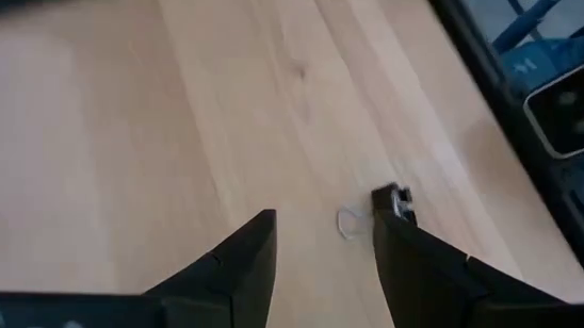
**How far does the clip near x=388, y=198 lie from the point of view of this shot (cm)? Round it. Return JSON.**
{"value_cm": 18}

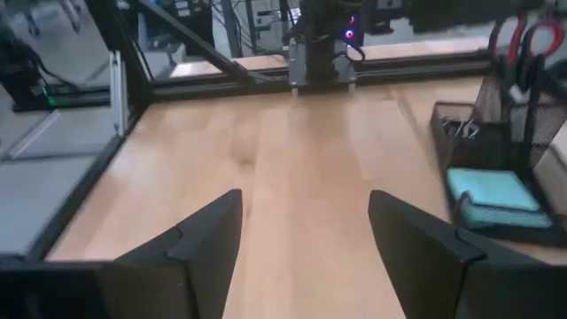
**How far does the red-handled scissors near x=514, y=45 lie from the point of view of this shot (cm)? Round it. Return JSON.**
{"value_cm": 34}

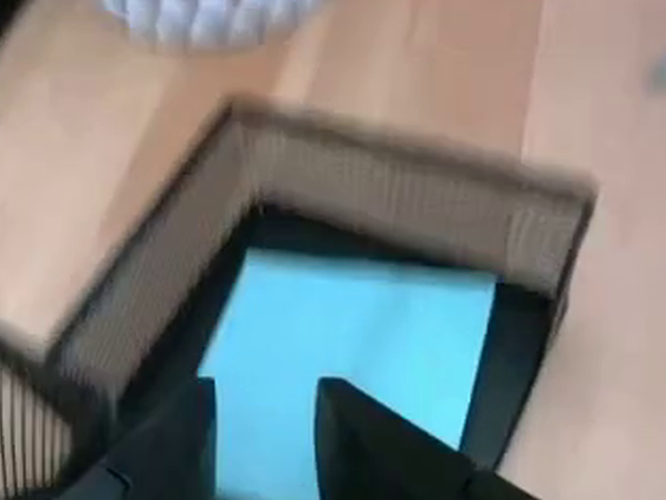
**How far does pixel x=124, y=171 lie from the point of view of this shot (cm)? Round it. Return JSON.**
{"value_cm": 28}

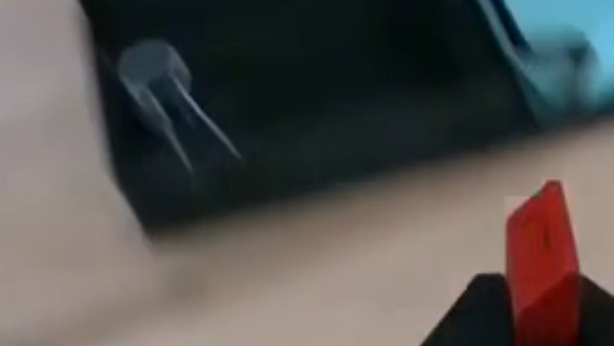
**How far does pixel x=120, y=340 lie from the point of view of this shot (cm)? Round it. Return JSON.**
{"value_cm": 22}

